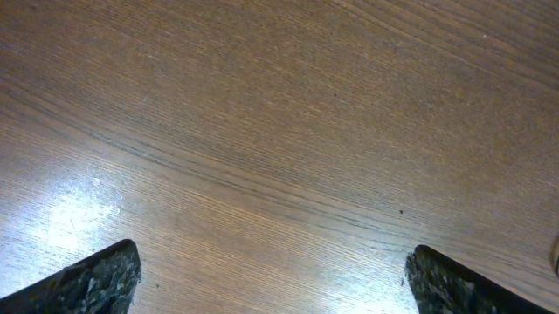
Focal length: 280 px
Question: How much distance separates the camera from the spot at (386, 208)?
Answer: approx. 245 millimeters

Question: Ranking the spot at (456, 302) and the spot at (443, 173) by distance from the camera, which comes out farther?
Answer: the spot at (443, 173)

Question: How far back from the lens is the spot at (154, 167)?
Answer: approx. 241 millimeters

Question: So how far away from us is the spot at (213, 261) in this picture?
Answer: approx. 262 millimeters

